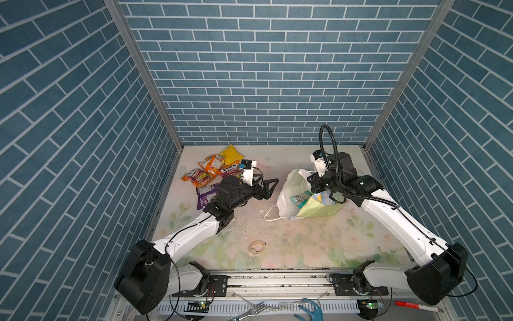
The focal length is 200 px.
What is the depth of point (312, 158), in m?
0.723
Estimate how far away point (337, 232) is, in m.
0.894
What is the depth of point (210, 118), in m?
1.137
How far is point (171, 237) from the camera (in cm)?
47.8
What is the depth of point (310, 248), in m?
0.851
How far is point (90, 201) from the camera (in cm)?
63.3
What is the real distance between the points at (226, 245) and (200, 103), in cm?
73.1
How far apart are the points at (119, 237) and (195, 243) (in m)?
0.443
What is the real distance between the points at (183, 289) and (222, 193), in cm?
30.2
